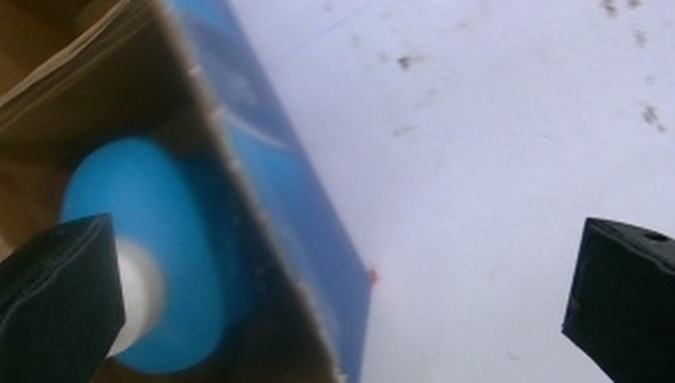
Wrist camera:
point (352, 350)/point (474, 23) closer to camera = point (352, 350)
